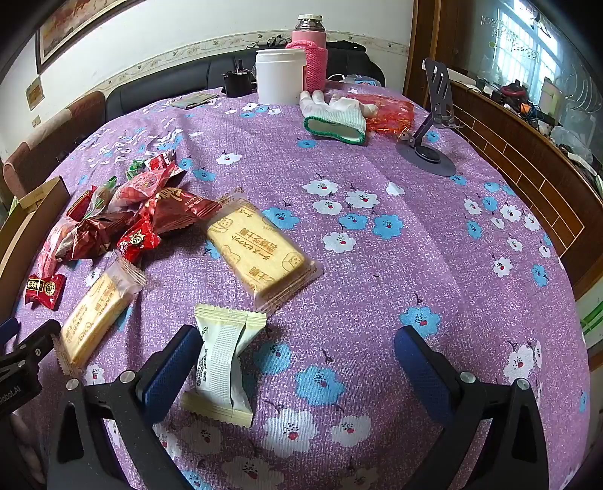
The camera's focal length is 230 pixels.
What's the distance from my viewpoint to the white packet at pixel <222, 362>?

The white packet at pixel <222, 362> sits about 88 millimetres away.

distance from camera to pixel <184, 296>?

124 millimetres.

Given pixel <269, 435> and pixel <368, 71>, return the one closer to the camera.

Pixel <269, 435> is closest.

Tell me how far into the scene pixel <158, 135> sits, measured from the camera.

Its depth is about 272 millimetres.

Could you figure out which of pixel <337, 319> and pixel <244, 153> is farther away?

Pixel <244, 153> is farther.

